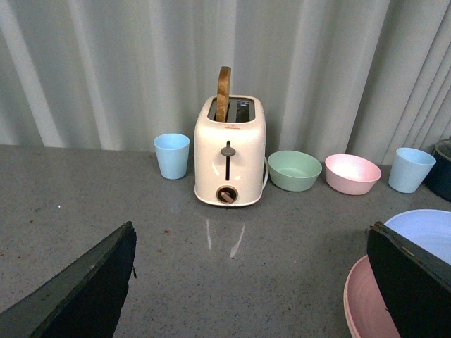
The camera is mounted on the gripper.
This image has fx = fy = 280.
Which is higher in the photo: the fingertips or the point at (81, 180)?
the point at (81, 180)
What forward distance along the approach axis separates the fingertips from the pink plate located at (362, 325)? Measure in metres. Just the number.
0.124
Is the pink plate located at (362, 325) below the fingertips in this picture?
yes
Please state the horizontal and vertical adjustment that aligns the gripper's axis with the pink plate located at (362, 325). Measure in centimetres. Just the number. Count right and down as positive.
[+15.9, +26.3]
